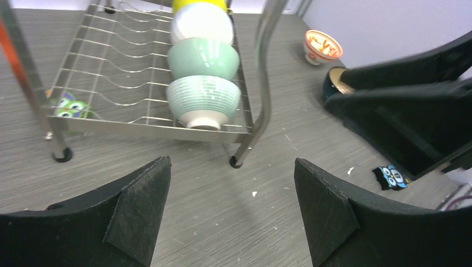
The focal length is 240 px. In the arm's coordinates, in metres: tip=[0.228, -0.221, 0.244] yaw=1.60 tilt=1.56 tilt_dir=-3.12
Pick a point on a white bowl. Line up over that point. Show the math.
White bowl: pixel (200, 20)
Where the gripper would land: (178, 250)
Error right in the image ≈ -0.034 m, after correcting for the viewing angle (in raw pixels, the point is right of the landing spot)
Error up in the image ≈ 0.311 m
Image right, in the arm's axes = (cos(yaw), sin(yaw)) = (cos(1.60), sin(1.60)) = (-0.029, 1.000)
Image up, in the arm's axes = (-sin(yaw), cos(yaw)) = (-1.000, -0.029)
Move = error right × image right + error up × image up = -0.034 × (-0.029, 1.000) + 0.311 × (-1.000, -0.029) = (-0.310, -0.043) m
Goal = tip + move = (0.228, -0.221) + (-0.310, -0.043) = (-0.082, -0.264) m
Length of the move = √((-0.310)² + (-0.043)²) = 0.313 m
Lined up before moving (within 0.02 m)? 0.313 ≥ 0.02, so no
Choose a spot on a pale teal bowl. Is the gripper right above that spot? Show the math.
Pale teal bowl: pixel (200, 55)
Where the gripper would land: (178, 250)
Error right in the image ≈ -0.023 m, after correcting for the viewing angle (in raw pixels, the point is right of the landing spot)
Error up in the image ≈ 0.235 m
Image right, in the arm's axes = (cos(yaw), sin(yaw)) = (cos(1.60), sin(1.60)) = (-0.029, 1.000)
Image up, in the arm's axes = (-sin(yaw), cos(yaw)) = (-1.000, -0.029)
Move = error right × image right + error up × image up = -0.023 × (-0.029, 1.000) + 0.235 × (-1.000, -0.029) = (-0.234, -0.030) m
Goal = tip + move = (0.228, -0.221) + (-0.234, -0.030) = (-0.006, -0.251) m
Length of the move = √((-0.234)² + (-0.030)²) = 0.236 m
Lined up (within 0.02 m)? 0.236 ≥ 0.02, so no
